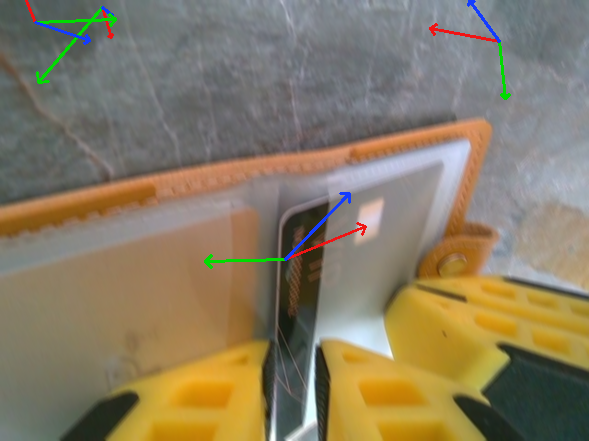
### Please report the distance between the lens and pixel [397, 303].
11.3 cm

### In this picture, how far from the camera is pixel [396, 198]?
9.5 cm

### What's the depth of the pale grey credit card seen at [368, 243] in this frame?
9.5 cm

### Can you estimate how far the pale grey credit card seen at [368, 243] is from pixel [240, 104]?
4.9 cm

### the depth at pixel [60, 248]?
5.6 cm

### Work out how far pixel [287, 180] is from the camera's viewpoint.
7.6 cm

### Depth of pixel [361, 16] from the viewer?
7.4 cm

